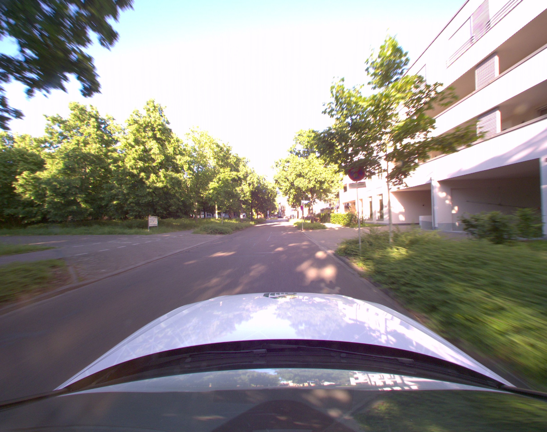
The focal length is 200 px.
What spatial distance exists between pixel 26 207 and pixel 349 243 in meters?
31.6

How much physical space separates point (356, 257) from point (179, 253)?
7605 millimetres

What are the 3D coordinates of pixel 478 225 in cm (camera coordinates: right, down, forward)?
(805, 43, 817)

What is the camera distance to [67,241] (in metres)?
11.8

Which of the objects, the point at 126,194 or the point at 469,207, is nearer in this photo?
the point at 469,207

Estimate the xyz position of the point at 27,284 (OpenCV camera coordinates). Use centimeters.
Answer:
(-523, 145, 428)

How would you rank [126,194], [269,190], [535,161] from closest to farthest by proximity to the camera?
[535,161] < [126,194] < [269,190]

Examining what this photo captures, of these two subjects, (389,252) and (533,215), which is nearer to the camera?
(389,252)

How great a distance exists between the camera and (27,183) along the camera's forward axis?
19.3 meters

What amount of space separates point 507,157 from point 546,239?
4.20 meters

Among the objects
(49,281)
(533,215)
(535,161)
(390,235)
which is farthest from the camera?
(535,161)

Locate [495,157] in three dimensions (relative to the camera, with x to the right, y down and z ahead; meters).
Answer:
(11.54, -2.97, 10.82)

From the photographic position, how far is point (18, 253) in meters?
8.05

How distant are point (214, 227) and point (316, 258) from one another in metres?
13.7

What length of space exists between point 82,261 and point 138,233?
1037 centimetres

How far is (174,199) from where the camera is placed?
20962 mm

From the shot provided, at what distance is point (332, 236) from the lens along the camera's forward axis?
47.0 feet

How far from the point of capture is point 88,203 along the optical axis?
20.2 metres

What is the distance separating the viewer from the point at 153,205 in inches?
729

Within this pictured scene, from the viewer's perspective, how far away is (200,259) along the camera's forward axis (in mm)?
7810

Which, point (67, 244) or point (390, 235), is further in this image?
point (67, 244)

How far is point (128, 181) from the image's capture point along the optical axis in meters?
17.3

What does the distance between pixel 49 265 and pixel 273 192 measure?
44512 mm
